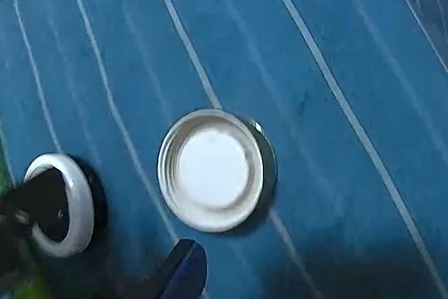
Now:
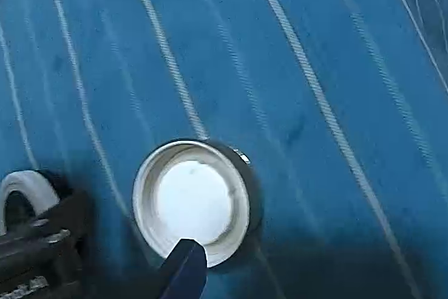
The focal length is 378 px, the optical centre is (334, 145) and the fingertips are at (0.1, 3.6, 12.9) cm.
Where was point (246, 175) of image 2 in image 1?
[261, 141]
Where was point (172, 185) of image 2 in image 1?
[192, 154]
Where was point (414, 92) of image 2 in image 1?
[415, 70]
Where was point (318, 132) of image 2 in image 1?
[325, 103]
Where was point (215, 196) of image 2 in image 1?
[233, 161]
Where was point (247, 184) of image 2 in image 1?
[262, 150]
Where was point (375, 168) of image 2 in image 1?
[380, 138]
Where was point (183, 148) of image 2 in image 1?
[202, 120]
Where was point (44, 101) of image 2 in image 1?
[68, 91]
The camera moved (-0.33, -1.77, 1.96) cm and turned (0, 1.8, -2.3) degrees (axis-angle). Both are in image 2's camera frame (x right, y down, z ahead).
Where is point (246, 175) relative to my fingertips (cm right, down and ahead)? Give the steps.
In image 1: (261, 141)
Lens distortion: small
Corrected for the turn = (261, 141) rotated by (0, -1.8, 2.3) degrees = (249, 138)
Parallax in y = 138 - 175 = -37 px
Pixels from centre = 138 - 145 = -7 px
Depth = (focal length · move down - pixels from centre · move ahead) / parallax = (378 · (-1.77) - (-7) · 1.96) / (-37) = (-669.06 - (-13.72)) / (-37) = -655.34 / (-37) = 17.7 cm
Right of the camera = (x - centre x) · depth / focal length = (246 - 334) · 17.7 / 378 = -4.1 cm
Down from the camera = (y - centre y) · depth / focal length = (175 - 145) · 17.7 / 378 = 1.4 cm
From the fingertips = (right, down, depth) - fingertips = (-4.1, 1.4, 17.7) - (0.1, 3.6, 12.9) = (-4.2, -2.2, 4.8) cm
Would closing now pinch that exact spot? no
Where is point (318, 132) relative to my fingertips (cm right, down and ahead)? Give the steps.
In image 1: (325, 103)
Lens distortion: small
Corrected for the turn = (325, 103) rotated by (0, -1.8, 2.3) degrees = (315, 102)
Parallax in y = 102 - 132 = -30 px
Pixels from centre = 102 - 145 = -43 px
Depth = (focal length · move down - pixels from centre · move ahead) / parallax = (378 · (-1.77) - (-43) · 1.96) / (-30) = (-669.06 - (-84.28)) / (-30) = -584.78 / (-30) = 19.5 cm
Right of the camera = (x - centre x) · depth / focal length = (318 - 334) · 19.5 / 378 = -0.8 cm
Down from the camera = (y - centre y) · depth / focal length = (132 - 145) · 19.5 / 378 = -0.7 cm
From the fingertips = (right, down, depth) - fingertips = (-0.8, -0.7, 19.5) - (0.1, 3.6, 12.9) = (-0.9, -4.3, 6.6) cm
Would closing now pinch that exact spot? no
